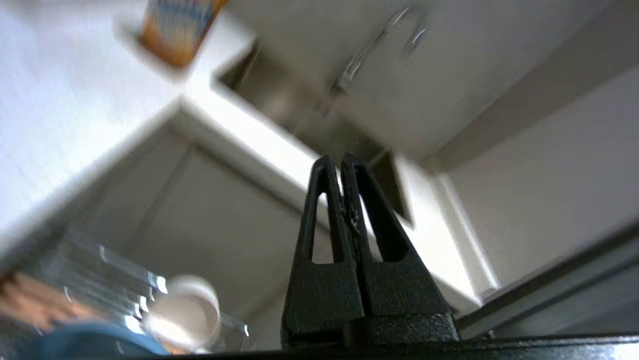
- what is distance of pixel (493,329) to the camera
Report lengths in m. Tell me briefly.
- 0.674 m from the camera.
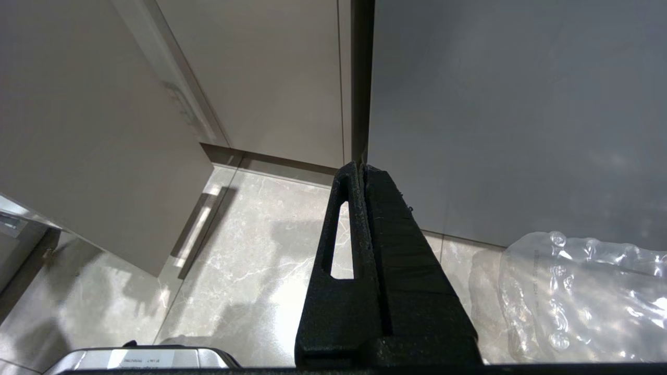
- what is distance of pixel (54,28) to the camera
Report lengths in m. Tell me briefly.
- 0.428 m from the camera.
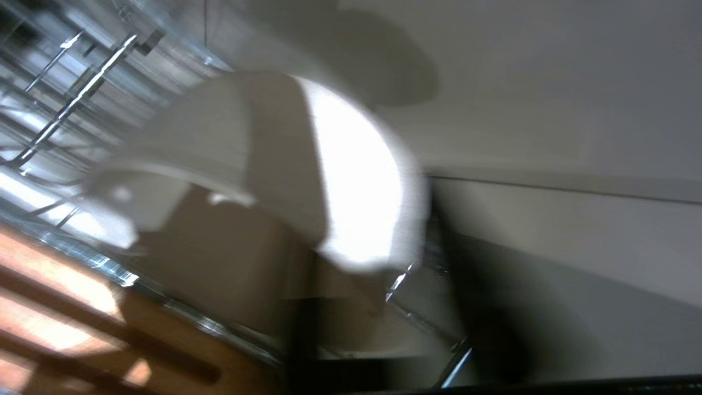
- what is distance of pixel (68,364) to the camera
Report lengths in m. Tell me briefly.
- 0.123 m from the camera.
